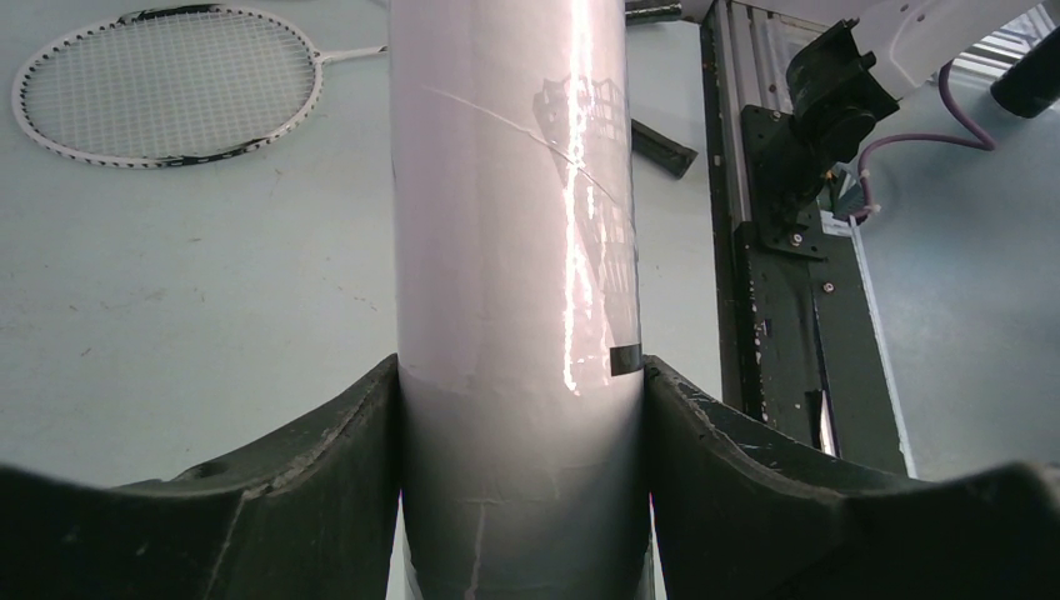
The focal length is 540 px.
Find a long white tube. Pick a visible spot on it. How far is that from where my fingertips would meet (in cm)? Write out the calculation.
Where the fingertips would meet: pixel (527, 366), depth: about 14.9 cm
Long white tube: pixel (513, 211), depth: about 10.8 cm
Ahead = object depth - fingertip depth = 10.8 - 14.9 = -4.1 cm
Right of the fingertips: about -0.2 cm
Down from the fingertips: about -3.6 cm
Distance = sqrt(ahead^2 + right^2 + down^2) = sqrt((-4.1)^2 + (-0.2)^2 + (-3.6)^2) = 5.5 cm
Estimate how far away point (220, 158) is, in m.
0.449
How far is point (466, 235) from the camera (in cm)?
10.9
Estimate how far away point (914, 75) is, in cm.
41.2
